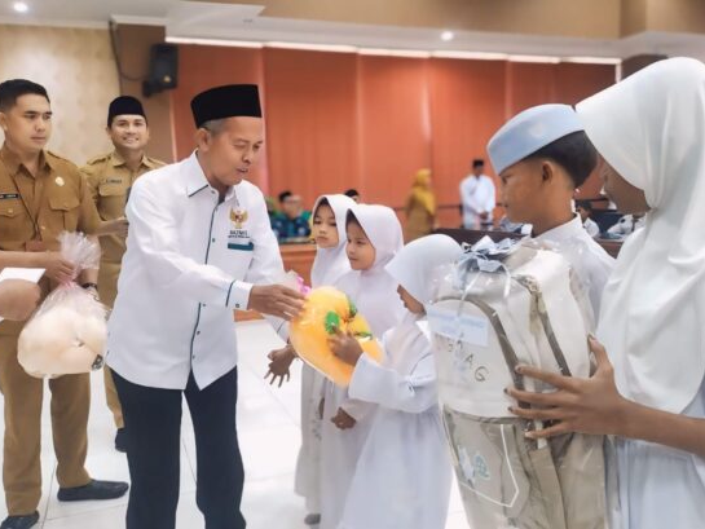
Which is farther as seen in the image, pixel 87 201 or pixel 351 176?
pixel 351 176

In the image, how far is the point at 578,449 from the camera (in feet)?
2.75

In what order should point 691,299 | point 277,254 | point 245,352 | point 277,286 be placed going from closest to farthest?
1. point 691,299
2. point 277,286
3. point 277,254
4. point 245,352

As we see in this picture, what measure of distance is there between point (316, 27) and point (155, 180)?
6.31m

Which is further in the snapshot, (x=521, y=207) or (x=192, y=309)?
(x=192, y=309)

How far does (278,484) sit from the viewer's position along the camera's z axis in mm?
2772

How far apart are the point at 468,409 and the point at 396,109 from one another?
27.6ft

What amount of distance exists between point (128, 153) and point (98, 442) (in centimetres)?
167

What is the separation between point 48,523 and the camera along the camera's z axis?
2.45 m

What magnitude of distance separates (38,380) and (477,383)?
2195 mm

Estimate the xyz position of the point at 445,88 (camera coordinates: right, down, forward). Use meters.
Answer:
(1.43, -2.70, 9.00)

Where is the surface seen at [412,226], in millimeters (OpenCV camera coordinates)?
(856, -540, 8433)

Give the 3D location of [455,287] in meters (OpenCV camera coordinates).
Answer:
(0.15, 0.03, 0.86)

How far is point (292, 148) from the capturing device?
8263 millimetres

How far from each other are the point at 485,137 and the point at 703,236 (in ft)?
29.1

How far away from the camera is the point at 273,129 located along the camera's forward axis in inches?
322

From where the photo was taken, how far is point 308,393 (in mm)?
2378

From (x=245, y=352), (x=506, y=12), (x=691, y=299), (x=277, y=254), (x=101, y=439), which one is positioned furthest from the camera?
(x=506, y=12)

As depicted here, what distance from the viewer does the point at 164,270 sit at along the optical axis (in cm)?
164

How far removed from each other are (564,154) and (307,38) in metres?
7.25

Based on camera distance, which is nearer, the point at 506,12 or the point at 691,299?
the point at 691,299

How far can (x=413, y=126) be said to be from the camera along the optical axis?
29.4ft

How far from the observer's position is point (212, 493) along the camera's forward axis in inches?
72.1
